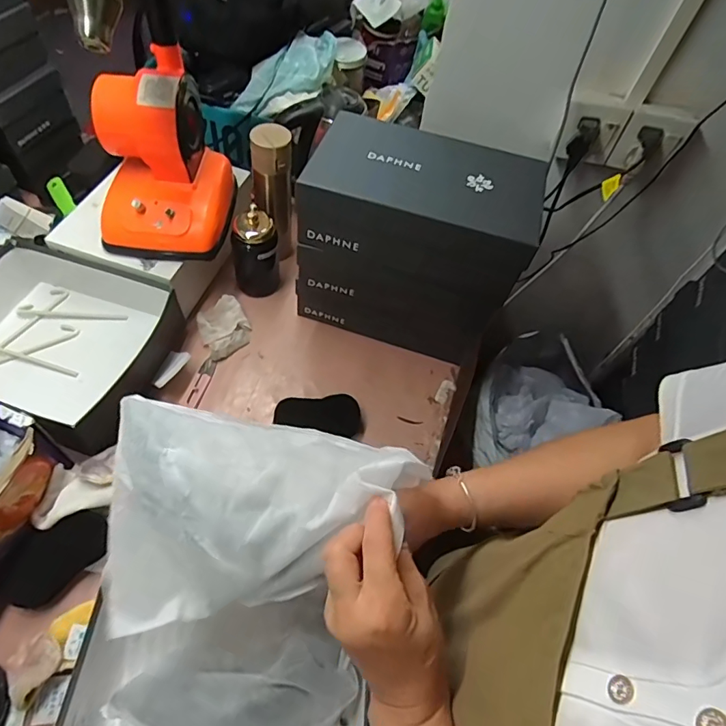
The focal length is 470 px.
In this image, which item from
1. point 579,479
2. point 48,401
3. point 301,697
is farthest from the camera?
point 48,401

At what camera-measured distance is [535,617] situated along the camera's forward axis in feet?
0.922

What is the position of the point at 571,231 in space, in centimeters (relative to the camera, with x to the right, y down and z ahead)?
(35.6, -22.7, 85.8)

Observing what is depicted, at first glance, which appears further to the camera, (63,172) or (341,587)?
(63,172)

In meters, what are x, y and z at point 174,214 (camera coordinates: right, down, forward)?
(-0.289, -0.224, 0.701)

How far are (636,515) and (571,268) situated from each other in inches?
31.59

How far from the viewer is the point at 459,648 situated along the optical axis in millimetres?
335

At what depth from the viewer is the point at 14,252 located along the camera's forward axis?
0.740 m

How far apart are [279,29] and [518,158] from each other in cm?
59.2

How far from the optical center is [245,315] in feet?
2.624

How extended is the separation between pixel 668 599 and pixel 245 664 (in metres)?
0.463

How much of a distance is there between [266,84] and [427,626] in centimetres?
94.8

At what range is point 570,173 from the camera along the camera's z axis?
79.1cm

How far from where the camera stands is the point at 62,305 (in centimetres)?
76.8

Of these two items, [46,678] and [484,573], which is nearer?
[484,573]

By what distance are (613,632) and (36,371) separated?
0.788 metres

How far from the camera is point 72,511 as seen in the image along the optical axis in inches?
21.70

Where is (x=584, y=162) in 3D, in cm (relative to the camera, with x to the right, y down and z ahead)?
(34.1, -31.1, 77.6)

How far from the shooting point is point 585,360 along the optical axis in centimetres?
114.3

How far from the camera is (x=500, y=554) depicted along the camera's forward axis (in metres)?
0.356

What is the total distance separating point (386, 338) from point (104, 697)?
607 millimetres

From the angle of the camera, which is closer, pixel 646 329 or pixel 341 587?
pixel 341 587

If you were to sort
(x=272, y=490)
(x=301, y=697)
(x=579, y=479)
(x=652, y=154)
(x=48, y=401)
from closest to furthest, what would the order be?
(x=272, y=490), (x=579, y=479), (x=301, y=697), (x=48, y=401), (x=652, y=154)
